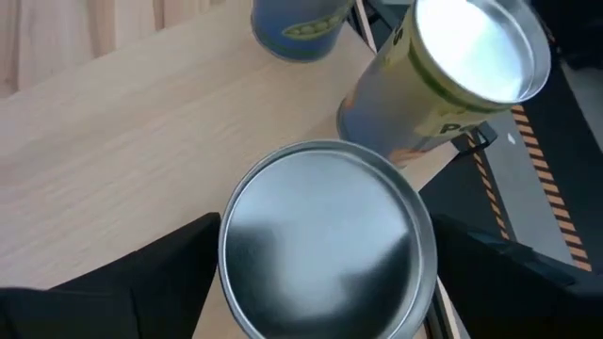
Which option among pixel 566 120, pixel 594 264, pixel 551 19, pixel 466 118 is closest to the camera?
pixel 466 118

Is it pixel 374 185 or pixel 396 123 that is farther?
pixel 396 123

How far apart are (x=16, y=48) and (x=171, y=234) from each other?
39.1 centimetres

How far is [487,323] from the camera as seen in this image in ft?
0.260

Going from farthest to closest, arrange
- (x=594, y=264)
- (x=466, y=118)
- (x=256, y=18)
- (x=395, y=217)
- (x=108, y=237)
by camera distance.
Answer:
(x=594, y=264) > (x=256, y=18) > (x=108, y=237) > (x=466, y=118) > (x=395, y=217)

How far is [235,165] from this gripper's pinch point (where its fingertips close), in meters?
0.102

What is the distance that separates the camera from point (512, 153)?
1544 mm

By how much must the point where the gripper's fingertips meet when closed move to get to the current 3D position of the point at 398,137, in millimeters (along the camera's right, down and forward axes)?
(41, -36, 49)

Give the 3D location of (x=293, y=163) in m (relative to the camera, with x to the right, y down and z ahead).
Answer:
(-0.002, -0.003, 0.104)

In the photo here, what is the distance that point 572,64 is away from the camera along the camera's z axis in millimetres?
1805

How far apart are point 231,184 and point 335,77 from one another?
0.113m

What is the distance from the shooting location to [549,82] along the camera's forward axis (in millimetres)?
1743

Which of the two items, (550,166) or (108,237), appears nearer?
(108,237)

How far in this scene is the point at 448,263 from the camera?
0.096 meters

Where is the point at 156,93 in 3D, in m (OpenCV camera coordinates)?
(-0.092, -0.050, 0.196)

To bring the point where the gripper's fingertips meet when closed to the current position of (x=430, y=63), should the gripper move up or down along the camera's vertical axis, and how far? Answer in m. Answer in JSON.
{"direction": "up", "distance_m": 0.063}

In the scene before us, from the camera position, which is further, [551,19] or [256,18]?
[551,19]

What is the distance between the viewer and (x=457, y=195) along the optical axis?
1405 mm

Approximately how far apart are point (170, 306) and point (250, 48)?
0.192 meters

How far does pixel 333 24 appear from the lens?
0.196m

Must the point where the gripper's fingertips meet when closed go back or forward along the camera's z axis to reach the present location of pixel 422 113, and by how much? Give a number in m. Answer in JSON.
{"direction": "forward", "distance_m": 0.029}

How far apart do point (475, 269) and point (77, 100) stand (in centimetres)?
22.0

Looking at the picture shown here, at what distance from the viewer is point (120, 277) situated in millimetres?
62

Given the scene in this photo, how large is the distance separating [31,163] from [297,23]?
0.173 m

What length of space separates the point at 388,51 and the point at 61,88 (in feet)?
0.624

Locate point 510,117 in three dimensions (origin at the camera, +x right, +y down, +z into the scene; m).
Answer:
(1.122, -0.289, 1.607)

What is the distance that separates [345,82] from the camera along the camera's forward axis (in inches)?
9.14
